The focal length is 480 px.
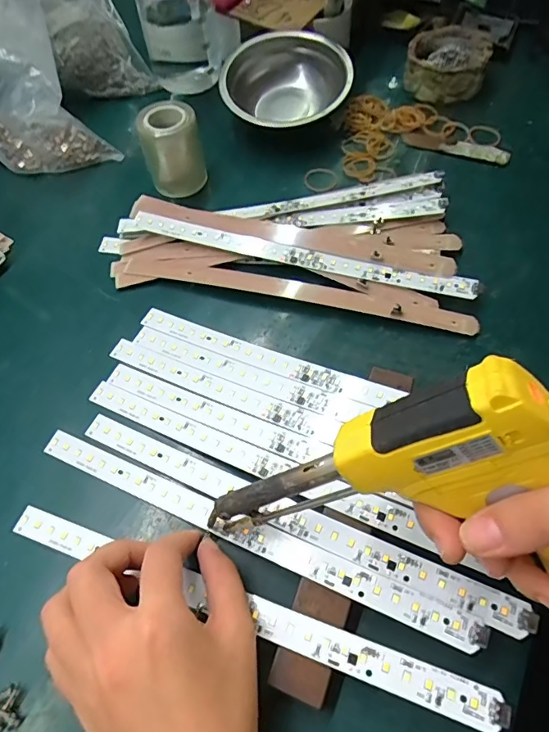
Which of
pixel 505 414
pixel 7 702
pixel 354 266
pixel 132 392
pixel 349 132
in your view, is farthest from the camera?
pixel 349 132

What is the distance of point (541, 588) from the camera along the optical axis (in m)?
0.195

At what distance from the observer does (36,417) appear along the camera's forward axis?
340 mm

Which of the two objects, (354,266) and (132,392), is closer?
(132,392)

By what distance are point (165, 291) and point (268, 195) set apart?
154mm

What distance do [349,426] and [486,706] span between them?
0.139 metres

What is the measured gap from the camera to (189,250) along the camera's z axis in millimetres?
403

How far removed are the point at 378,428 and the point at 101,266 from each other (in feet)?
1.023

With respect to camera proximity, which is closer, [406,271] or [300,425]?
[300,425]

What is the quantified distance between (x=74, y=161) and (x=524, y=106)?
0.538 m

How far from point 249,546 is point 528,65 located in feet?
2.026

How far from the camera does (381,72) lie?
0.582 m

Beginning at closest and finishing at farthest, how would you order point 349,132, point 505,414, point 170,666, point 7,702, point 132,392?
point 505,414 < point 170,666 < point 7,702 < point 132,392 < point 349,132

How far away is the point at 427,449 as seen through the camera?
183 millimetres

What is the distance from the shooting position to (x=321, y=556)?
265 mm

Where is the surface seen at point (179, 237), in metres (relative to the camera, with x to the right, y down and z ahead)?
(-0.081, -0.109, 0.402)

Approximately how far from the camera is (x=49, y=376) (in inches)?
14.14

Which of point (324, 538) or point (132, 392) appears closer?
point (324, 538)

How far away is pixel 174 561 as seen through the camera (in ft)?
0.783

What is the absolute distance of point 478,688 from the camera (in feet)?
0.712

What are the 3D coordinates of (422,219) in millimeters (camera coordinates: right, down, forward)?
(126, -125, 406)

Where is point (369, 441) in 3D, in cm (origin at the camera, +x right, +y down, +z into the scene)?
(3.9, 3.1, 19.4)

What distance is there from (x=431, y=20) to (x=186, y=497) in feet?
2.187
